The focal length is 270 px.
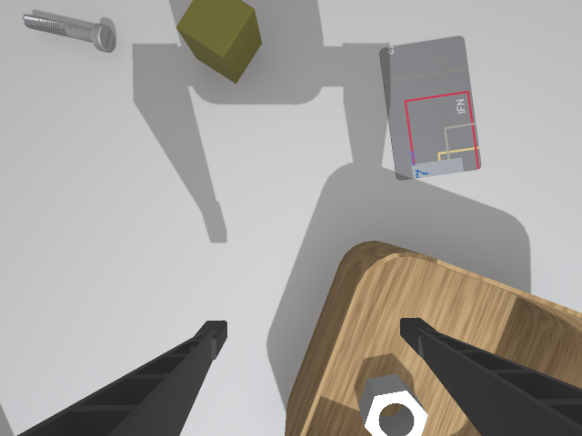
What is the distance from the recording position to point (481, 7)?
0.564 feet

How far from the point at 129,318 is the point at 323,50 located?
0.719 ft

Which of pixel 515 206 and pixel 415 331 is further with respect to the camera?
pixel 515 206

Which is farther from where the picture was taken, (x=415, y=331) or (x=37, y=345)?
(x=37, y=345)

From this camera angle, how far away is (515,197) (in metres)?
0.172

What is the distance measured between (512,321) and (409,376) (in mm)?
73

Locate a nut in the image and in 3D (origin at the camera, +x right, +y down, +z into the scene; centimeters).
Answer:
(385,395), at (5.4, 10.3, 15.6)

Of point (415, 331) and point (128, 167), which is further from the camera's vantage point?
point (128, 167)

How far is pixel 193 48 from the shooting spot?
0.535ft

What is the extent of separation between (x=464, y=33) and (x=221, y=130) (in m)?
0.168

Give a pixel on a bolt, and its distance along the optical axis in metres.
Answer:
(94, 34), 0.166 metres

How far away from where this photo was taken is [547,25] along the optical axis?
171 millimetres

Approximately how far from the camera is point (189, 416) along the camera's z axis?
0.591 ft

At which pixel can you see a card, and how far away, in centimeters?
(430, 108), 17.3 centimeters

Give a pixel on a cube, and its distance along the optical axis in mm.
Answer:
[222,34], 146 mm

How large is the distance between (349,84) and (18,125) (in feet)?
0.736

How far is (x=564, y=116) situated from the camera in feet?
0.560

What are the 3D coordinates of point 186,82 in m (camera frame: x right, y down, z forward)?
(-0.069, -0.090, 0.179)

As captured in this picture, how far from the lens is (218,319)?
0.179 metres

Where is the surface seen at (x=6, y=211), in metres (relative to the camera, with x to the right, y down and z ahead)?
(-0.193, -0.005, 0.184)

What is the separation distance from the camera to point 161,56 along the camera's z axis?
17.9 centimetres

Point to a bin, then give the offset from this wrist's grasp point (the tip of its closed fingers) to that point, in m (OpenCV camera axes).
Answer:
(389, 354), offset (0.052, 0.034, 0.042)
